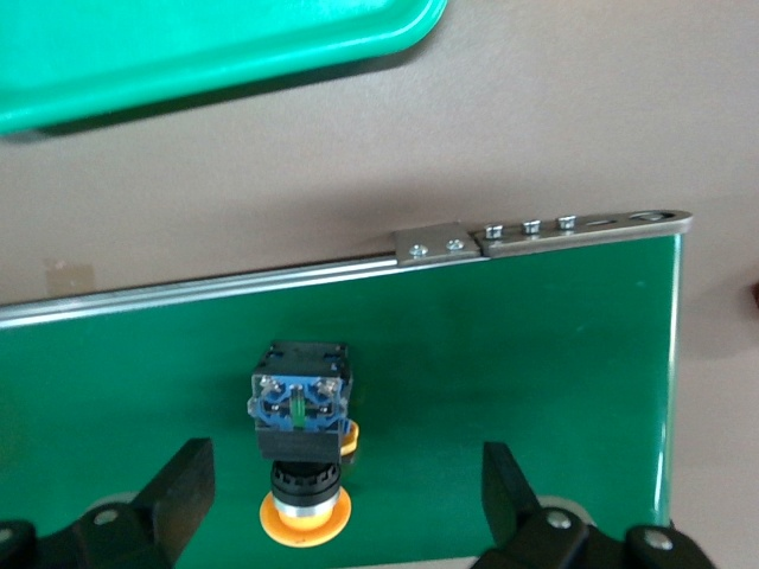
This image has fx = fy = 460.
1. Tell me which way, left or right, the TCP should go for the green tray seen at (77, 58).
Left, no doubt.
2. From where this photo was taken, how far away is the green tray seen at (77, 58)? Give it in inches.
8.9 in or so.
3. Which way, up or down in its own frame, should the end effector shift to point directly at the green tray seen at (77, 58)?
Move the gripper up.
